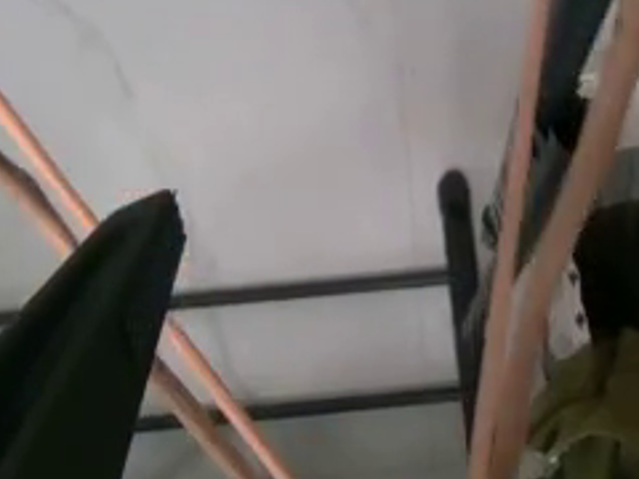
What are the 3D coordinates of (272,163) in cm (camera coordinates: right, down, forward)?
(-5.7, -9.8, 112.8)

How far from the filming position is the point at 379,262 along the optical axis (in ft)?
3.550

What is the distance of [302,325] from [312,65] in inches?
13.61

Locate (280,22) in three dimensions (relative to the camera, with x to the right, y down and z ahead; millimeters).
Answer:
(-48, -290, 1164)

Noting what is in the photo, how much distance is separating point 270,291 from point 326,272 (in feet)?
0.239

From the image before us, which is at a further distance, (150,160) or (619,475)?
(150,160)

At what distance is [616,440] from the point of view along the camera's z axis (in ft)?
1.686

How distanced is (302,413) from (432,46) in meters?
0.505

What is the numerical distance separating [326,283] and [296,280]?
3.7 centimetres

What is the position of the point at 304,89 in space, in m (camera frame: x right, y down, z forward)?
(-0.016, -0.198, 1.144)

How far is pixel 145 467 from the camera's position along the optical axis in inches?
41.61

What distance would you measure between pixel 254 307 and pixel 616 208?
18.05 inches

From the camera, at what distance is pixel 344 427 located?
1.044m

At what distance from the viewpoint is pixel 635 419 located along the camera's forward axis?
512 mm

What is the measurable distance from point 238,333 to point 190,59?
37.2 centimetres

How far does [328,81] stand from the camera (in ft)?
3.745

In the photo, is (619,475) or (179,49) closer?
(619,475)

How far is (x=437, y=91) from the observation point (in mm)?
1121

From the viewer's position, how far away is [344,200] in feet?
3.629

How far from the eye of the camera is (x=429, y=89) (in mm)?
1123
